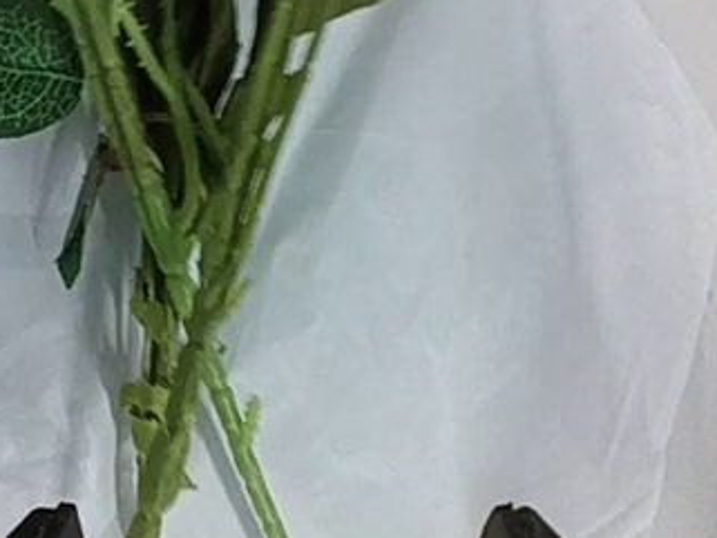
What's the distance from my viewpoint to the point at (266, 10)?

15.2 centimeters.

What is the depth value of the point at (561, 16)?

28.8 centimeters.

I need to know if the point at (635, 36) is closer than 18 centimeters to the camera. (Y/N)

N.

